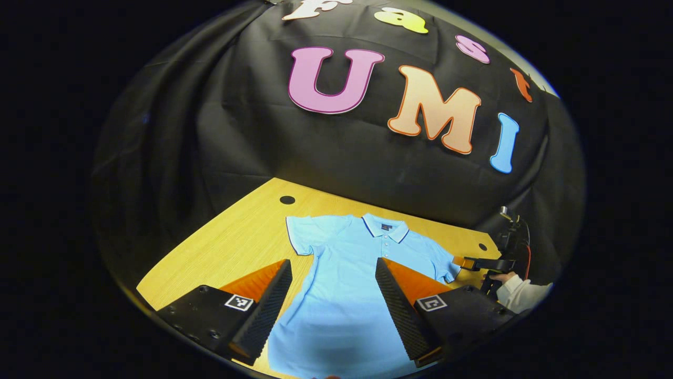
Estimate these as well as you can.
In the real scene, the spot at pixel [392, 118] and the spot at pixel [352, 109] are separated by 13.1 cm, point to point.
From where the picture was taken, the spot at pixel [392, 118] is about 46.3 cm away.
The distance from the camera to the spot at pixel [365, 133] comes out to 51.1 cm.
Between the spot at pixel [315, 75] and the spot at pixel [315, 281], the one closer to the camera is the spot at pixel [315, 281].
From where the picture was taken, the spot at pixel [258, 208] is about 46.3 cm away.
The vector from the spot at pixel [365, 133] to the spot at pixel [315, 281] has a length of 49.1 cm.
